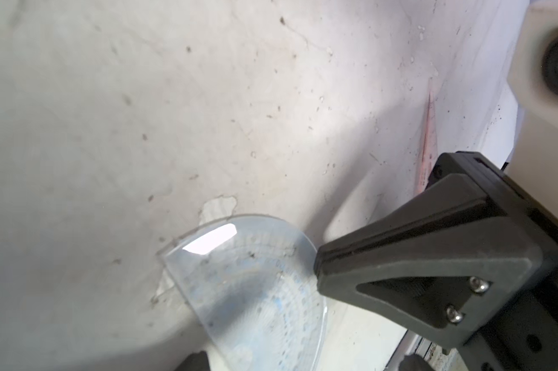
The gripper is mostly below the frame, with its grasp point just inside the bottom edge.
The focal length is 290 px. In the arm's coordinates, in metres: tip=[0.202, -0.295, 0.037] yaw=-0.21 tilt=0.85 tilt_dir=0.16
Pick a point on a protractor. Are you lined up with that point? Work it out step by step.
Protractor: pixel (253, 309)
Going straight down, the gripper lands at: (258, 335)
Gap right in the image ~ -0.002 m
Gap up in the image ~ 0.011 m
Image right, in the arm's axes = (cos(yaw), sin(yaw)) = (cos(-0.21), sin(-0.21)) = (0.978, -0.208)
Image up, in the arm's axes = (-sin(yaw), cos(yaw)) = (0.208, 0.978)
Move = gap right * image right + gap up * image up = -0.002 * (0.978, -0.208) + 0.011 * (0.208, 0.978) = (0.000, 0.011) m
Goal = tip + move = (0.202, -0.295) + (0.000, 0.011) = (0.202, -0.284) m
Length of the move = sqrt(0.000**2 + 0.011**2) = 0.011 m
Lined up (within 0.02 m)? 0.011 < 0.02, so yes
